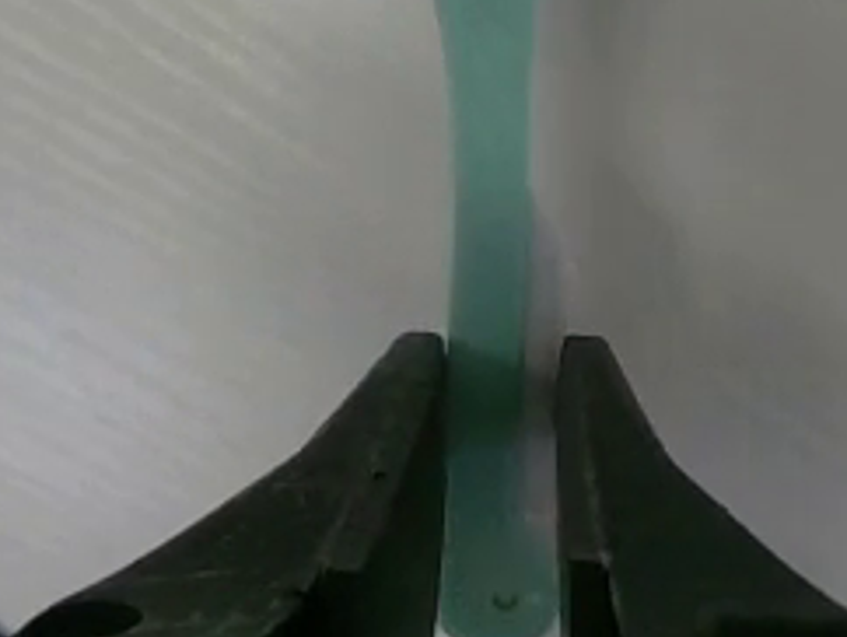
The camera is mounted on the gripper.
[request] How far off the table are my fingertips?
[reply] approx. 3.7 centimeters
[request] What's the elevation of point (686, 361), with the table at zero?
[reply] approx. 0.0 centimeters
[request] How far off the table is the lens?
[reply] approx. 17.8 centimeters
